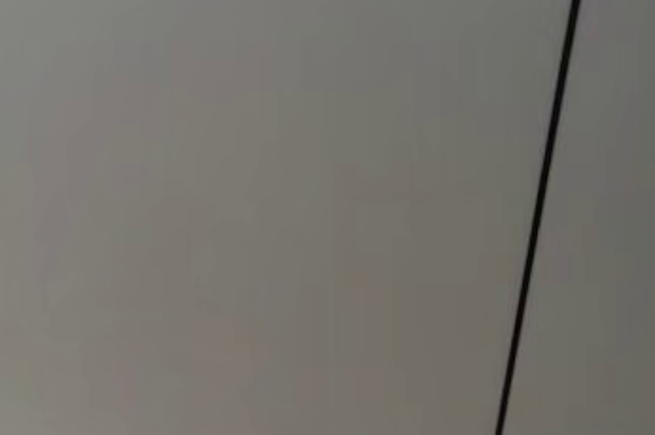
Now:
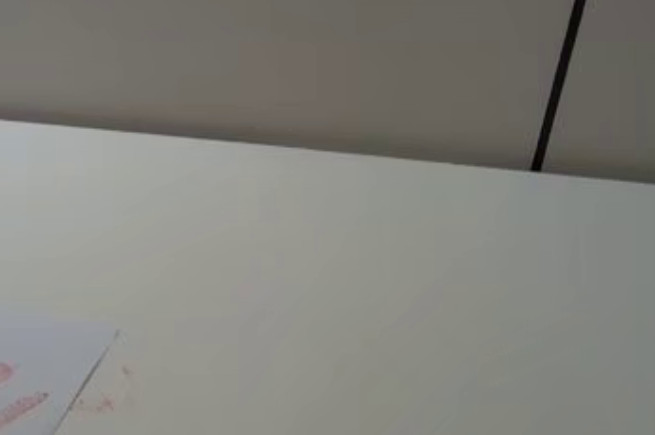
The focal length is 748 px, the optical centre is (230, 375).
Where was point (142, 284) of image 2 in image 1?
out of view
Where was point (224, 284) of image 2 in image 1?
out of view
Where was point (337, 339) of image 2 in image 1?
out of view
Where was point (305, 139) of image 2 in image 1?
out of view
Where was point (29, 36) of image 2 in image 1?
out of view
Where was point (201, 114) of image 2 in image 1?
out of view
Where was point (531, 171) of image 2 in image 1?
out of view
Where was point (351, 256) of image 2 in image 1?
out of view
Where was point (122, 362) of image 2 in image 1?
out of view
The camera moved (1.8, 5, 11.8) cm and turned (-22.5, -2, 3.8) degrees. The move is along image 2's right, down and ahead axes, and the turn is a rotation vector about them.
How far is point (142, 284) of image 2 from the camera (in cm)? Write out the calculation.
In image 1: out of view, so can't triangulate
Depth by eye ~ 30.4 cm
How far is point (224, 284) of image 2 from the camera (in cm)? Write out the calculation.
In image 1: out of view, so can't triangulate
Depth by eye ~ 30.2 cm
